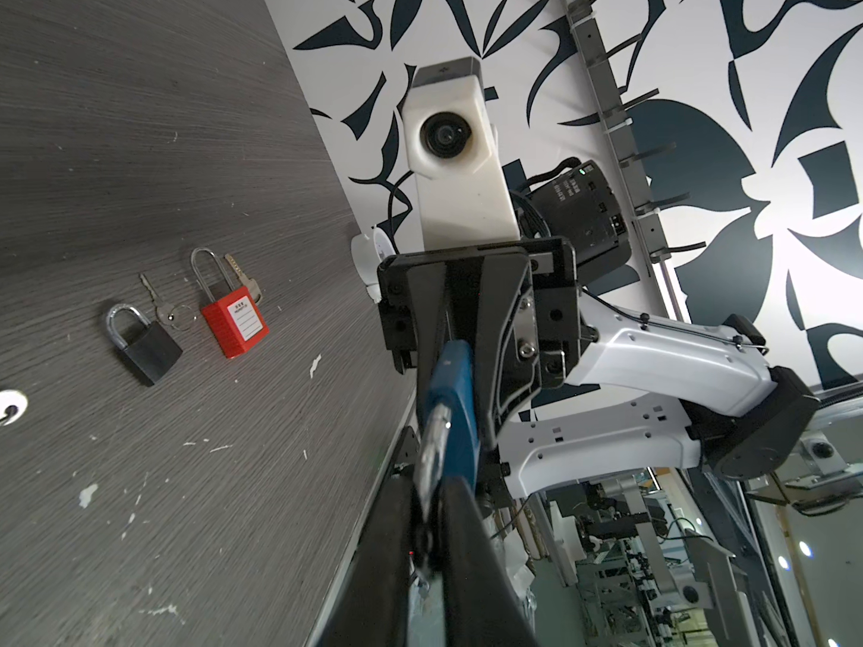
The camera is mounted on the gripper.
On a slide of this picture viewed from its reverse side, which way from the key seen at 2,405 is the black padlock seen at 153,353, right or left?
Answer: left
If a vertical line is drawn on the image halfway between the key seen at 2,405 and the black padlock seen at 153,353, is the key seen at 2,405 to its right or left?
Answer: left
